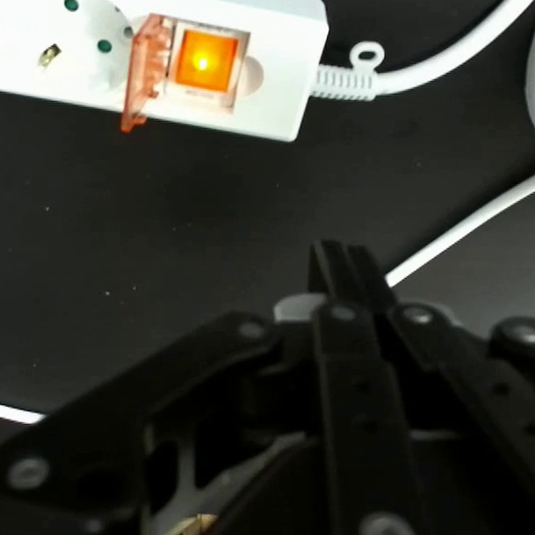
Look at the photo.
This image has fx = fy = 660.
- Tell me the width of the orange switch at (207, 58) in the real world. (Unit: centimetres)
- 2.0cm.
